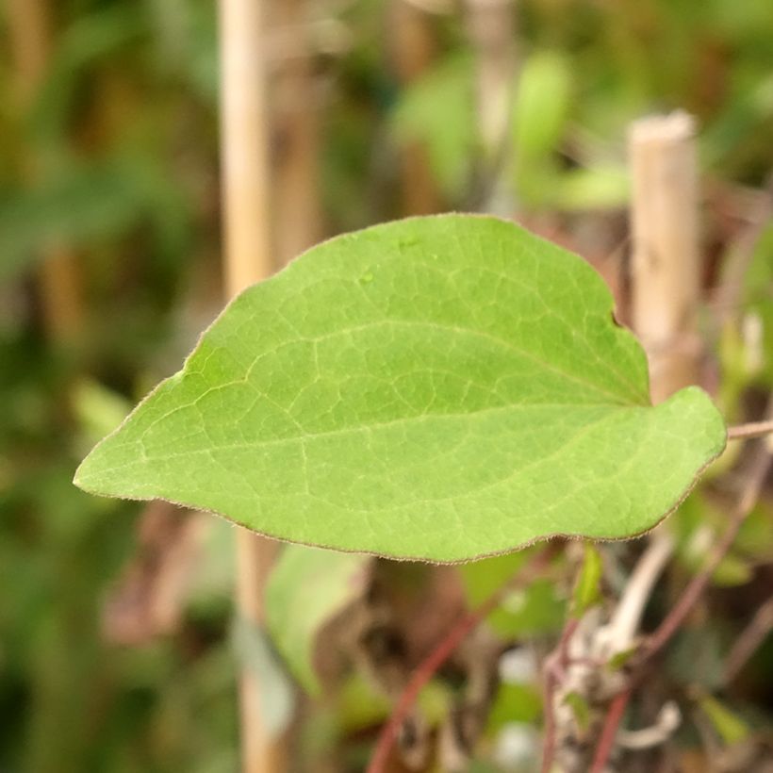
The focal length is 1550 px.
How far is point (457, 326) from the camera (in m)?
0.167
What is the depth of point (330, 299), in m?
0.164
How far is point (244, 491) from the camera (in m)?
0.154
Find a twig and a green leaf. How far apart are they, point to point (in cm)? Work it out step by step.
Twig: at (638, 592), depth ≈ 20.4 cm
Green leaf: at (419, 403), depth ≈ 16.3 cm
Offset in the image plane ≈ 3.9 cm
Depth offset = 20.4 − 16.3 = 4.1 cm
Total distance = √(offset in the image plane² + depth offset²) = √(3.9² + 4.1²) = 5.7 cm
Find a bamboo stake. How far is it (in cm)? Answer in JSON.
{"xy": [666, 248], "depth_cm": 21.7}
